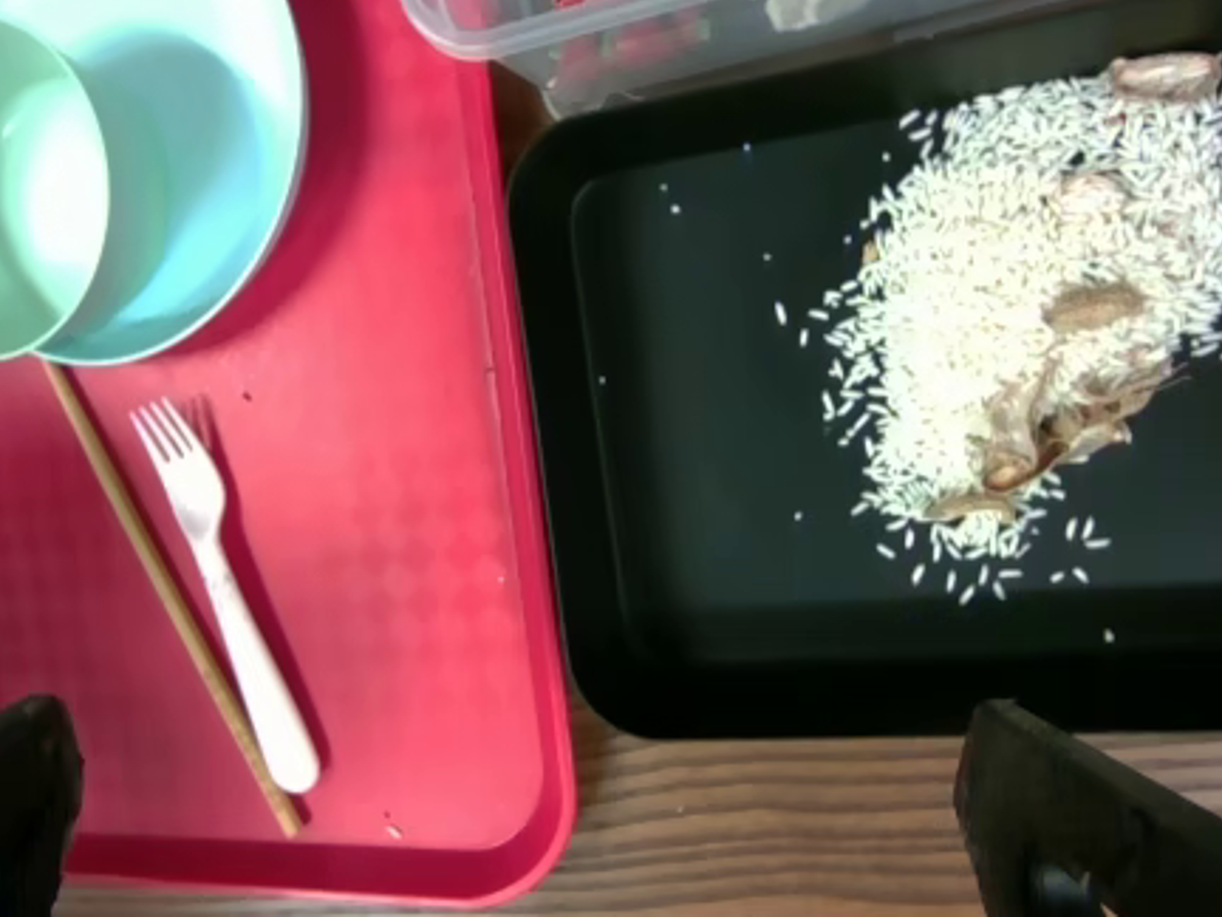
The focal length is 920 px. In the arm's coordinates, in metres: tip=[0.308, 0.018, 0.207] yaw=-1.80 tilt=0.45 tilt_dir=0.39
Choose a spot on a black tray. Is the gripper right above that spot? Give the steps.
Black tray: pixel (748, 632)
Spot straight below the gripper: (696, 474)
Offset right in the image ≈ 0.017 m
Offset up in the image ≈ -0.051 m
Image right, in the arm's axes = (cos(yaw), sin(yaw)) = (cos(-1.80), sin(-1.80)) = (-0.227, -0.974)
Image up, in the arm's axes = (-sin(yaw), cos(yaw)) = (0.974, -0.227)
Move = offset right × image right + offset up × image up = 0.017 × (-0.227, -0.974) + (-0.051) × (0.974, -0.227) = (-0.054, -0.005) m
Target = tip + move = (0.308, 0.018) + (-0.054, -0.005) = (0.254, 0.013) m
Length of the move = √((-0.054)² + (-0.005)²) = 0.054 m
Lined up (within 0.02 m)? 0.054 ≥ 0.02, so no
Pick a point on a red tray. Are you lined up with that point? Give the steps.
Red tray: pixel (360, 377)
Spot straight below the gripper: (696, 474)
Offset right in the image ≈ -0.122 m
Offset up in the image ≈ 0.029 m
Image right, in the arm's axes = (cos(yaw), sin(yaw)) = (cos(-1.80), sin(-1.80)) = (-0.227, -0.974)
Image up, in the arm's axes = (-sin(yaw), cos(yaw)) = (0.974, -0.227)
Move = offset right × image right + offset up × image up = -0.122 × (-0.227, -0.974) + 0.029 × (0.974, -0.227) = (0.056, 0.112) m
Target = tip + move = (0.308, 0.018) + (0.056, 0.112) = (0.364, 0.130) m
Length of the move = √(0.056² + 0.112²) = 0.125 m
Lined up (within 0.02 m)? 0.125 ≥ 0.02, so no
